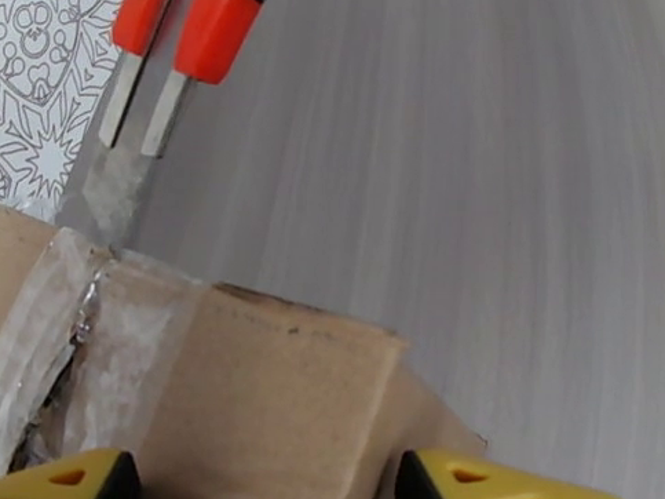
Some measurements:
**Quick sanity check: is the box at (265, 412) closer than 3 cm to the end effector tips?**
Yes

